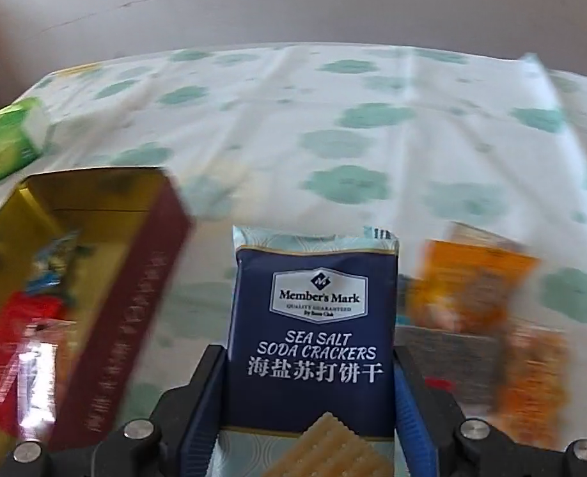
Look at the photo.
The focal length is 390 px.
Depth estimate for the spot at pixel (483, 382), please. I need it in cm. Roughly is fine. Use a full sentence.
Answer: Relative to the camera, the spot at pixel (483, 382) sits at a depth of 16 cm.
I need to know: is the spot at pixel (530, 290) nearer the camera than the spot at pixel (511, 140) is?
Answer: yes
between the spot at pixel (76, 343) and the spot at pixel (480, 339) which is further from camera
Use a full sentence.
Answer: In terms of distance to the camera, between the spot at pixel (76, 343) and the spot at pixel (480, 339) the larger belongs to the spot at pixel (76, 343).
